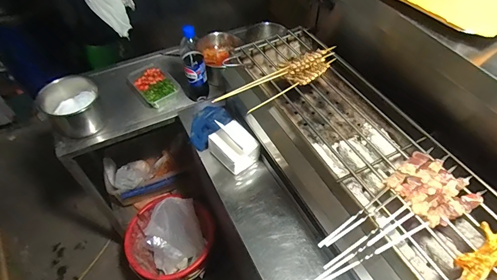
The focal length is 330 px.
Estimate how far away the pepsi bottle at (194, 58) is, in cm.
93.9
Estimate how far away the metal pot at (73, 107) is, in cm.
94.4
